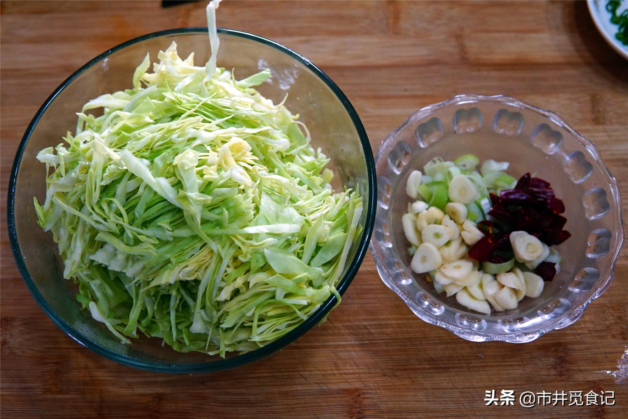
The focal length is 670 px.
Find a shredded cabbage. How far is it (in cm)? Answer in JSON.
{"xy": [197, 211], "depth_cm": 40.4}
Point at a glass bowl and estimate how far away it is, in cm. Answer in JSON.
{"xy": [118, 75], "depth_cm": 50.8}
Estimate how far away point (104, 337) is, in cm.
46.0
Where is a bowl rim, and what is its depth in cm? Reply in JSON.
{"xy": [222, 361], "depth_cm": 42.8}
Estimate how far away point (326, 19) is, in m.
0.590
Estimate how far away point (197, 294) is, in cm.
42.5
